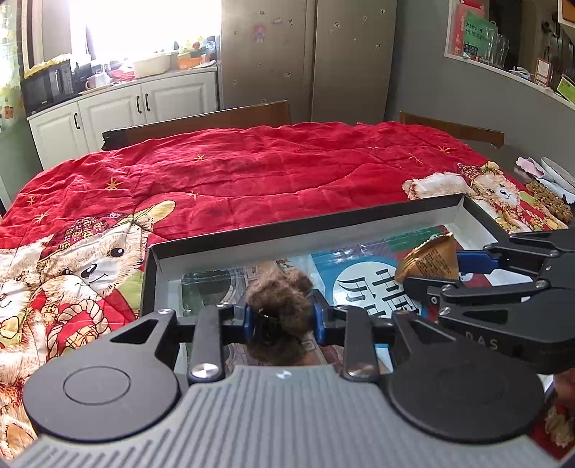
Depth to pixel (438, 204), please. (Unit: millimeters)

251mm

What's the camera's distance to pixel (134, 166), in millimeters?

348mm

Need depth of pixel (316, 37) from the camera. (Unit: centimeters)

104.8cm

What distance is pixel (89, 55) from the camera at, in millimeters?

1220mm

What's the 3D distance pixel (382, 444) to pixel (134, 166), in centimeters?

41.8cm

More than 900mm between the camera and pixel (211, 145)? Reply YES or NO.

NO

